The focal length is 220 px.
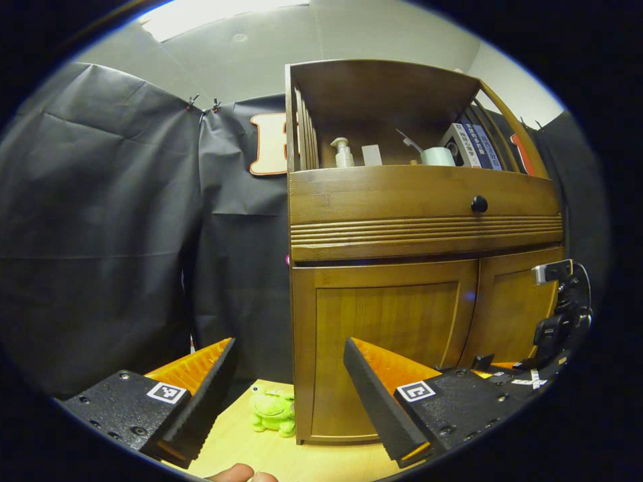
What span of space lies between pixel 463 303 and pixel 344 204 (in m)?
0.24

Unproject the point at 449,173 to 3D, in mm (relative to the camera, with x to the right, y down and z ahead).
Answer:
(196, -114, 267)

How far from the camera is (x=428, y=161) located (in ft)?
1.35

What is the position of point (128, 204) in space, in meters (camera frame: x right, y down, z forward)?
(-0.448, -0.103, 0.347)

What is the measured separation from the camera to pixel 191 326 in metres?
0.52

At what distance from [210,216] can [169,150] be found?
11.49 inches

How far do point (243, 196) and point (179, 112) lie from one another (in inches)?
18.47

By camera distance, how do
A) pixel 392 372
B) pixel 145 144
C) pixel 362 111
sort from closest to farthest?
pixel 392 372
pixel 145 144
pixel 362 111

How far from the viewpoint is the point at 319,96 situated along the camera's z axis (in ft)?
1.69

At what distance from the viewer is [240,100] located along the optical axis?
2.332 feet

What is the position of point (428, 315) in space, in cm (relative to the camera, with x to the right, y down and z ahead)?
(15.7, 11.8, 26.4)

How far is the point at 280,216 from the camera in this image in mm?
648

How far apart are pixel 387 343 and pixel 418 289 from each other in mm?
98

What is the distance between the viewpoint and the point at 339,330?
277mm

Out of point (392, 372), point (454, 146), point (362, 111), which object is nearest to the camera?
point (392, 372)

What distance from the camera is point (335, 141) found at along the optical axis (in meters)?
0.53

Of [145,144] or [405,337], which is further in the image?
[145,144]

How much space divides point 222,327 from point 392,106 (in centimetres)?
97.5

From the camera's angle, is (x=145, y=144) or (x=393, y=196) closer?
(x=393, y=196)

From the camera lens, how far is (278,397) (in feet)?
1.26

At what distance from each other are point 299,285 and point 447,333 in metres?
0.24

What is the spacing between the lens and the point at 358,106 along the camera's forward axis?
55.9cm

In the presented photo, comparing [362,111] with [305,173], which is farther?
[362,111]
